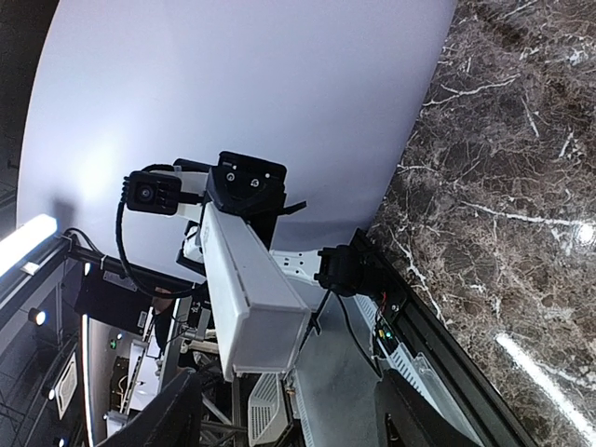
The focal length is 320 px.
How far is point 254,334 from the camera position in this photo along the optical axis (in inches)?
3.83

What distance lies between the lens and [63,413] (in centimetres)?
337.8

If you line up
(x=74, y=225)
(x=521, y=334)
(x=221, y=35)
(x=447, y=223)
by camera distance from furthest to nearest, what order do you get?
(x=74, y=225)
(x=221, y=35)
(x=447, y=223)
(x=521, y=334)

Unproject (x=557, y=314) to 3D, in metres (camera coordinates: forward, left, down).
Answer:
(0.265, -0.307, 0.103)

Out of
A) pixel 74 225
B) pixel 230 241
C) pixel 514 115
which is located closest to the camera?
pixel 230 241

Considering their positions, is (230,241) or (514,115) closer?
(230,241)

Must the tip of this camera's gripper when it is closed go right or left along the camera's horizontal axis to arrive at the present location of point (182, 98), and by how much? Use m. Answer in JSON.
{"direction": "left", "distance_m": 0.232}

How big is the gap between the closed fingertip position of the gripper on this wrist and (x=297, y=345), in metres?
0.01

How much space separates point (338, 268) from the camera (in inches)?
22.34

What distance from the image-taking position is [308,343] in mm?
884

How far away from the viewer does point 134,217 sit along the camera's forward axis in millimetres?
724

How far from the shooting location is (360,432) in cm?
51.8

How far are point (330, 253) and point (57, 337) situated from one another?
16.515ft

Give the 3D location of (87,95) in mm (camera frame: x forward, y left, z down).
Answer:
(590, 463, -295)

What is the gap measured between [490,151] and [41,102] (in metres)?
0.95

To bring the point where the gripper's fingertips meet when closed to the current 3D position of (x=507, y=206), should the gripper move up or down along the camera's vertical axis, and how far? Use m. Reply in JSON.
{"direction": "up", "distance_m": 0.078}

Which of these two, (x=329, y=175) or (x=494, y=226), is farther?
(x=329, y=175)

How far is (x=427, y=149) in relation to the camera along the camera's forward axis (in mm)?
616

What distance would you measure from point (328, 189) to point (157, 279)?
1.639 feet

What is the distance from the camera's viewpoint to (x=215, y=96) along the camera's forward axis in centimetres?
64.5

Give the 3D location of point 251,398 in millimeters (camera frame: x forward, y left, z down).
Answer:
(1234, 161, 751)

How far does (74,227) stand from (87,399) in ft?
17.20

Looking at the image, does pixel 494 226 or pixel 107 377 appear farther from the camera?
pixel 107 377

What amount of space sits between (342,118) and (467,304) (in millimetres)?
481

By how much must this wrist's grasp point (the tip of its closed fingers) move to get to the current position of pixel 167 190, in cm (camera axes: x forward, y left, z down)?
(17.6, 10.9, -8.2)

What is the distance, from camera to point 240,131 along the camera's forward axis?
2.241ft

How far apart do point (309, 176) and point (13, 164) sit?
3.13 meters
